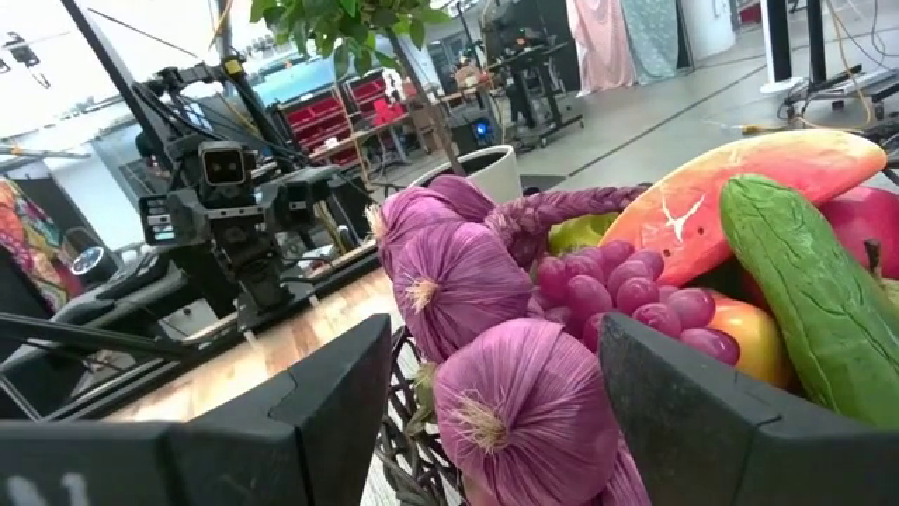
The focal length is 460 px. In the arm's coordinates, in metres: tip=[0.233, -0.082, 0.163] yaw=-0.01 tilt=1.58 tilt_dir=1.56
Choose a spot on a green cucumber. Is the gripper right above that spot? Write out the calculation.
Green cucumber: at (815, 297)
Where the gripper would land: (531, 413)
Gap right in the image: about 0.107 m
Gap up in the image: about 0.053 m
Image right, in the arm's axes = (cos(yaw), sin(yaw)) = (cos(-0.01), sin(-0.01)) = (1.000, -0.010)
Image up, in the arm's axes = (-sin(yaw), cos(yaw)) = (0.010, 1.000)
Move = gap right * image right + gap up * image up = 0.107 * (1.000, -0.010) + 0.053 * (0.010, 1.000) = (0.108, 0.052) m
Target = tip + move = (0.233, -0.082) + (0.108, 0.052) = (0.341, -0.030) m
Distance to move = sqrt(0.108^2 + 0.052^2) = 0.120 m
Lined up (within 0.02 m)? 0.120 >= 0.02, so no
